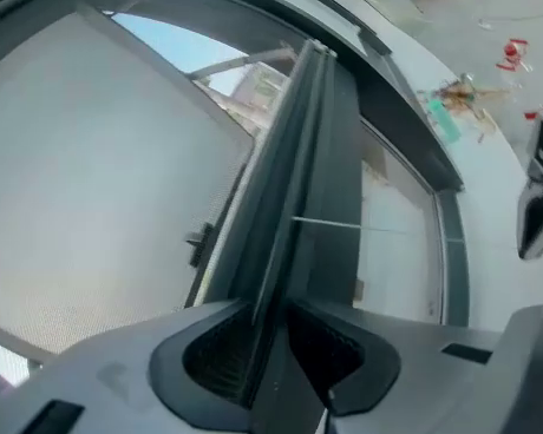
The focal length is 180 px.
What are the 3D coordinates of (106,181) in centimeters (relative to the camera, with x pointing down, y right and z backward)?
(-7.7, -36.1, -30.3)

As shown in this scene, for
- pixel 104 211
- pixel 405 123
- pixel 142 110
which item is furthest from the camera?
pixel 405 123

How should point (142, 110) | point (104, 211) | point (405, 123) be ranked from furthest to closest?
1. point (405, 123)
2. point (142, 110)
3. point (104, 211)

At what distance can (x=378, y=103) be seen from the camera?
40.1 centimetres

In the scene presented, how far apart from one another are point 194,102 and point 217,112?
0.08 m

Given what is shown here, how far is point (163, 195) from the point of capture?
39.8 cm

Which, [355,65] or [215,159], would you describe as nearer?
[355,65]

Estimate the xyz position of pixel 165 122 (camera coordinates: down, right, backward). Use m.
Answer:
(-0.259, -0.288, -0.407)

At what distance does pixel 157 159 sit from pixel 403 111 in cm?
69.4

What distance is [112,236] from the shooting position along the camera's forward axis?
30.7 centimetres

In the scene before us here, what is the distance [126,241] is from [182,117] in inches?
14.49

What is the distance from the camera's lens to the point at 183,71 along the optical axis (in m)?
0.40

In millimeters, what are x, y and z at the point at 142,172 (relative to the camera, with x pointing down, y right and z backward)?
(-104, -309, -363)

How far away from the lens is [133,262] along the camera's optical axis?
0.34 metres

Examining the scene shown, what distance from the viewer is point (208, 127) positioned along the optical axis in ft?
1.64

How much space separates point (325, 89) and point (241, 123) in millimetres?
427

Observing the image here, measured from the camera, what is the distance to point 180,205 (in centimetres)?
42.6

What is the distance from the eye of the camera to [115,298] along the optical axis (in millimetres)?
292

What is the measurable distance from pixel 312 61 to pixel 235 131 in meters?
0.40

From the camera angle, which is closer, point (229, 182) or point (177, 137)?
point (177, 137)

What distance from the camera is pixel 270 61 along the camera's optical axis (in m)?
0.35

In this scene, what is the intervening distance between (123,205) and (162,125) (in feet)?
0.77

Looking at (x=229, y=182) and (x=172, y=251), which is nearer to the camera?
(x=172, y=251)
